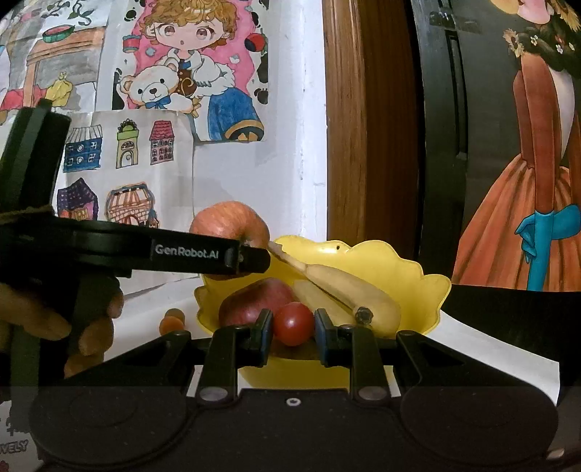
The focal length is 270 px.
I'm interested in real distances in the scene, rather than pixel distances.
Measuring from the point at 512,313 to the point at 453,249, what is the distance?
0.944 feet

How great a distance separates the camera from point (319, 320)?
11.8 centimetres

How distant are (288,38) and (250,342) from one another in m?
0.541

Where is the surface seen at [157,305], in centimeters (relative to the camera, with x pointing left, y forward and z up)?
(20.5, 36.9, -8.4)

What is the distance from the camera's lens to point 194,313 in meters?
0.359

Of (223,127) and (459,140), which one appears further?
(459,140)

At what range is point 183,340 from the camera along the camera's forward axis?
0.269 feet

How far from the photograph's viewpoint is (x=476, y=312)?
1.952 ft

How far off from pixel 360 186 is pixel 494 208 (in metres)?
0.372

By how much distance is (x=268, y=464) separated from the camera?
0.036 m

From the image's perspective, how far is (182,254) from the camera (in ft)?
0.395

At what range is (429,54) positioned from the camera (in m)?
0.443

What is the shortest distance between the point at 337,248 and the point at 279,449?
295mm

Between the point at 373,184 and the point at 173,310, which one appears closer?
the point at 173,310

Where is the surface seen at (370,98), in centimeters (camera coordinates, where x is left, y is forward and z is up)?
(-12.9, 38.7, 25.1)

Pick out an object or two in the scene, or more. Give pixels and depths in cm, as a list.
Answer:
- dark red apple (254,300): 18.3 cm
- small red tomato (293,323): 12.4 cm

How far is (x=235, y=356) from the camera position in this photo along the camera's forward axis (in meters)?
0.074

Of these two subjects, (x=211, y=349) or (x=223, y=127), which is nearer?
(x=211, y=349)
